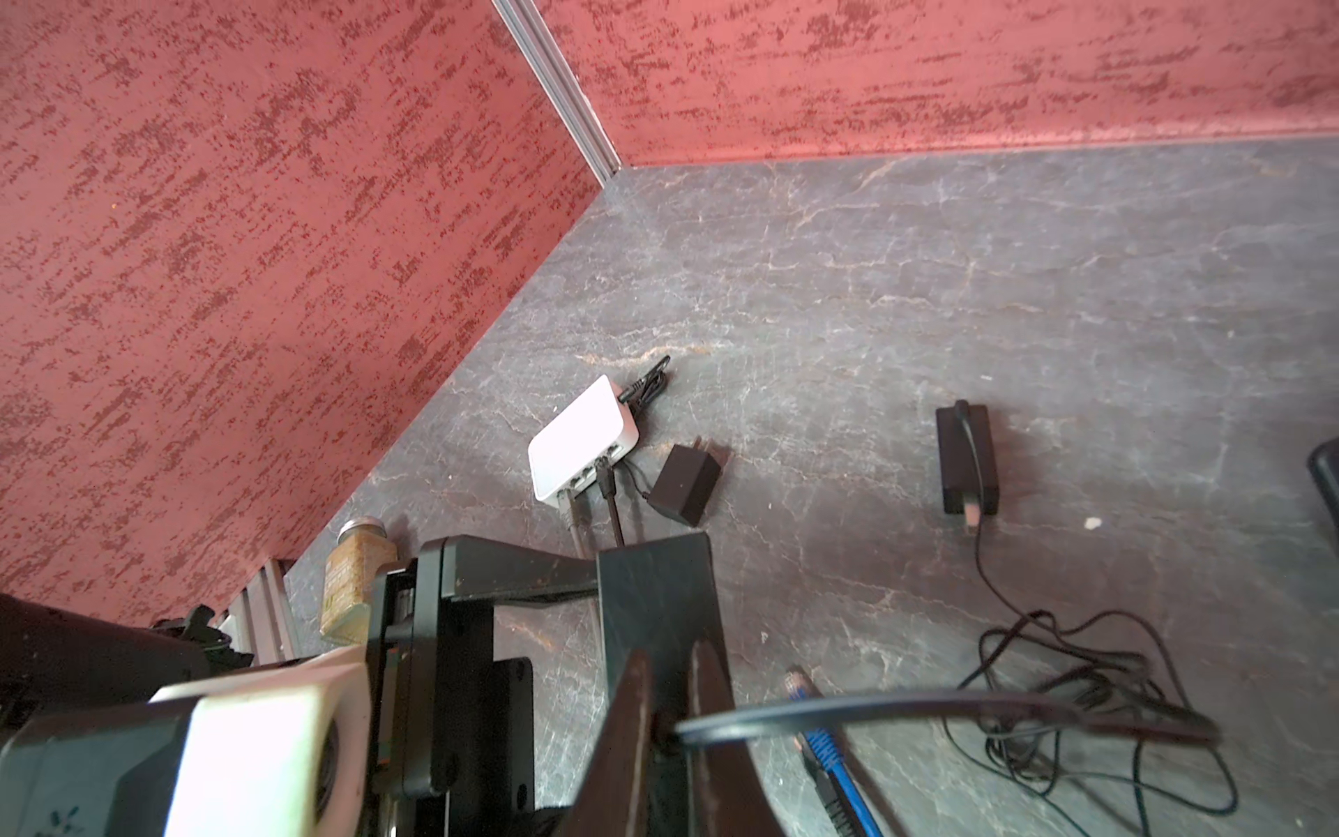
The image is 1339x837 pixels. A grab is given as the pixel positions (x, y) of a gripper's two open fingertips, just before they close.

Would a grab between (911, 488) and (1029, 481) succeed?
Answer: Yes

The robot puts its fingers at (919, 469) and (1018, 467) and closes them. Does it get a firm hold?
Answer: Yes

